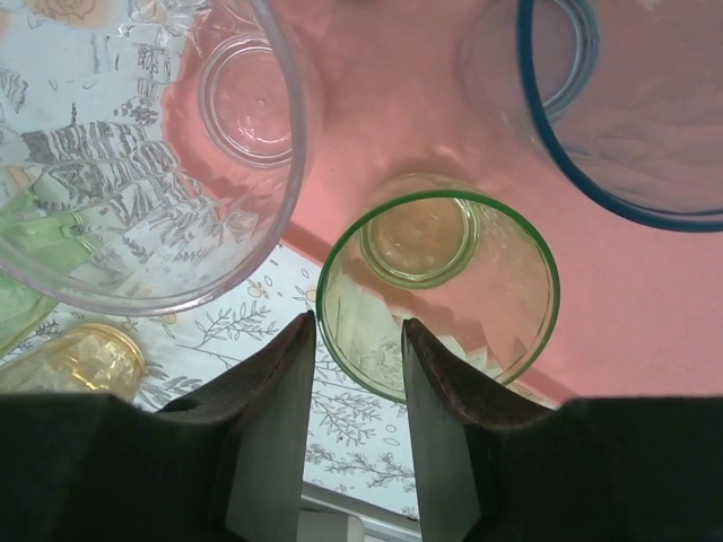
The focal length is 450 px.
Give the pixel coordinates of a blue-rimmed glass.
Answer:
(632,113)

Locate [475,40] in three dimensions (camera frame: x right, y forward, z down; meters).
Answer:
(0.051, 0.201, -0.104)

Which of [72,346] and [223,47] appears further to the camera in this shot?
[72,346]

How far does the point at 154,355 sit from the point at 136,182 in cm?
10.8

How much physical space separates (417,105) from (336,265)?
0.102 m

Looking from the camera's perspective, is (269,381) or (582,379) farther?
(582,379)

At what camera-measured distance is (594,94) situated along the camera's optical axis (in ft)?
0.683

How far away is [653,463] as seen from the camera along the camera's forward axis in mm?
32

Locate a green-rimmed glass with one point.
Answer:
(438,296)

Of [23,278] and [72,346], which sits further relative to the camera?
[72,346]

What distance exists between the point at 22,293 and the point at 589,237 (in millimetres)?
279

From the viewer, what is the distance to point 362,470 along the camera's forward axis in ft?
1.005

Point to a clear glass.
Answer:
[147, 159]

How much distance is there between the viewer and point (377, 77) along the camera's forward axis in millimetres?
208

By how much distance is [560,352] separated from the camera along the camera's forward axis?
0.262m

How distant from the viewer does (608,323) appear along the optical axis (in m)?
0.253

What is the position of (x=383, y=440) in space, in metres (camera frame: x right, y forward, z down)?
(0.013, 0.296, 0.115)

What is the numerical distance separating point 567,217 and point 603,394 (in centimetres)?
12.0

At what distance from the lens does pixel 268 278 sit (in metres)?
0.253

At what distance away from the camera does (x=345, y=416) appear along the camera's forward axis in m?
0.289
